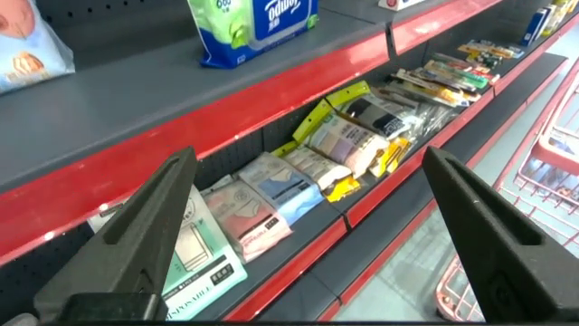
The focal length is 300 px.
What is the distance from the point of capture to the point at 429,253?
118.2 cm

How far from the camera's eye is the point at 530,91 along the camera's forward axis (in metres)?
1.78

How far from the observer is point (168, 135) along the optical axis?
0.817ft

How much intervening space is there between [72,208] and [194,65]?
7.14 inches

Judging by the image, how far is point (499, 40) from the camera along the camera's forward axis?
1.39 m

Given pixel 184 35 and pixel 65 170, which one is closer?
pixel 65 170

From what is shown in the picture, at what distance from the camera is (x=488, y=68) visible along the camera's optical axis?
120.2 cm

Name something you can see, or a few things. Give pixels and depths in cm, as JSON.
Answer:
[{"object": "shelf", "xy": [298, 77], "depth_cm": 31.8}]

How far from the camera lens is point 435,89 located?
3.433ft

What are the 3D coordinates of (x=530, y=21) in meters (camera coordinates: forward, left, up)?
(1.458, -1.200, 0.722)

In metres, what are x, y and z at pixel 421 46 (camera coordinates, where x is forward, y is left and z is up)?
(1.159, -0.525, 0.475)

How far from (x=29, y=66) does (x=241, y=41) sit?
0.20 m

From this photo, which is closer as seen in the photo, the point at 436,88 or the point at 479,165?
the point at 436,88

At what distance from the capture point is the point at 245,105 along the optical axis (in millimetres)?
286

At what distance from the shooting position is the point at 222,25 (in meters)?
0.28

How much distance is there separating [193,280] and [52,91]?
1.222 feet

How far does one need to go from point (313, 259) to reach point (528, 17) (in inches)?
66.59

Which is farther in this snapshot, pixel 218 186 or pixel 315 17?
pixel 218 186
